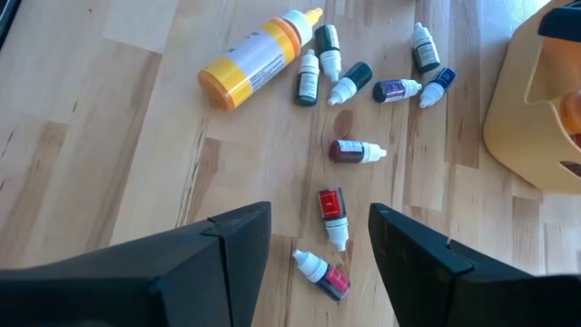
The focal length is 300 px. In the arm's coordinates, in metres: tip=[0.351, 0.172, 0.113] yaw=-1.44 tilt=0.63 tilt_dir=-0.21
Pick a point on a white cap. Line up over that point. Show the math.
White cap: at (313, 266)
Going straight down, the gripper lands at: (270, 224)
Gap right in the picture ~ 0.030 m
Gap up in the picture ~ -0.030 m
Picture right, in the arm's axes = (cos(yaw), sin(yaw)) = (cos(-1.44), sin(-1.44)) = (0.130, -0.991)
Picture up, in the arm's axes = (-sin(yaw), cos(yaw)) = (0.991, 0.130)
Move = gap right * picture right + gap up * picture up = 0.030 * (0.130, -0.991) + (-0.030) * (0.991, 0.130) = (-0.026, -0.034) m
Target = tip + move = (0.351, 0.172) + (-0.026, -0.034) = (0.325, 0.138) m
Length of the move = sqrt((-0.026)**2 + (-0.034)**2) = 0.043 m
Lined up before the move (within 0.02 m)? 0.043 >= 0.02, so no
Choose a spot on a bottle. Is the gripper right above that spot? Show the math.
Bottle: at (252, 62)
Going straight down, the gripper lands at: (270, 224)
Gap right in the picture ~ -0.022 m
Gap up in the picture ~ 0.111 m
Picture right, in the arm's axes = (cos(yaw), sin(yaw)) = (cos(-1.44), sin(-1.44)) = (0.130, -0.991)
Picture up, in the arm's axes = (-sin(yaw), cos(yaw)) = (0.991, 0.130)
Move = gap right * picture right + gap up * picture up = -0.022 * (0.130, -0.991) + 0.111 * (0.991, 0.130) = (0.107, 0.036) m
Target = tip + move = (0.351, 0.172) + (0.107, 0.036) = (0.458, 0.208) m
Length of the move = sqrt(0.107**2 + 0.036**2) = 0.113 m
Lined up (within 0.02 m)? 0.113 >= 0.02, so no
